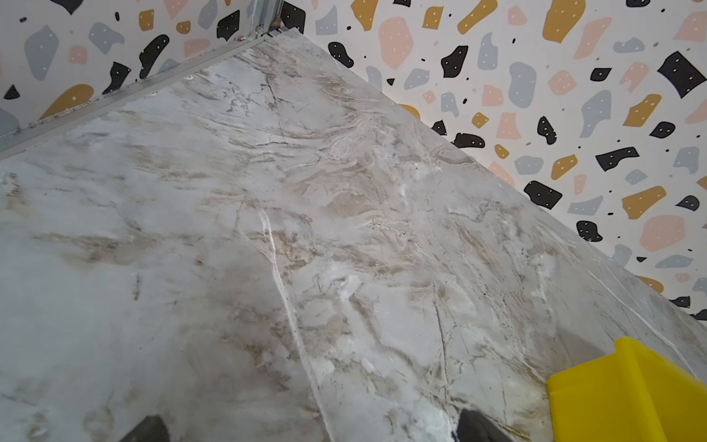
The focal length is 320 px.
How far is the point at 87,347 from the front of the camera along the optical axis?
0.495ft

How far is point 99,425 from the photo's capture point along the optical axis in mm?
135

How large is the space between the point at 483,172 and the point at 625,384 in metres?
0.33

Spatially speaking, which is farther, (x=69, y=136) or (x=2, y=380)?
(x=69, y=136)

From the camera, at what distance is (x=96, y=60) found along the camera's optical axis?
0.964ft

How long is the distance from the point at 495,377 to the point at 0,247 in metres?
0.37

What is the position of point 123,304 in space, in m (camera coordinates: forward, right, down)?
(0.172, -0.139, 0.047)

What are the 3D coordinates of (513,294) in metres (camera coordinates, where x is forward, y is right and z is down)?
(0.372, 0.174, 0.078)

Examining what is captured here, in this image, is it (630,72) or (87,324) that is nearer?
(87,324)

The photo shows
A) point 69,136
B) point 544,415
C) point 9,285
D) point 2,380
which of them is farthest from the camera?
point 544,415

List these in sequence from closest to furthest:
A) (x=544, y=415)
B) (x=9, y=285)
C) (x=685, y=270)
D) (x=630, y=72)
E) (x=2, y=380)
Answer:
1. (x=2, y=380)
2. (x=9, y=285)
3. (x=544, y=415)
4. (x=630, y=72)
5. (x=685, y=270)

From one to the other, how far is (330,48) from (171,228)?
42.7cm

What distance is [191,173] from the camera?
253 mm

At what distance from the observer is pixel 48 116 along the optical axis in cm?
27.1

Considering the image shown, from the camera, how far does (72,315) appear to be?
6.13 inches

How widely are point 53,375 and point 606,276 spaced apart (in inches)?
25.11

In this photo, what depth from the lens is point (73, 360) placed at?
0.14m

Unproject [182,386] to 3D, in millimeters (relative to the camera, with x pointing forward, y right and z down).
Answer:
(162, -98, 88)

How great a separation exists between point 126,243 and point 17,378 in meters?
0.09

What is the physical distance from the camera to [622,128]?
1.650 ft

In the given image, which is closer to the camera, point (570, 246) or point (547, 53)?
point (547, 53)

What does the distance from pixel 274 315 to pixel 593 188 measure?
0.55 metres

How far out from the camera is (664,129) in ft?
1.61
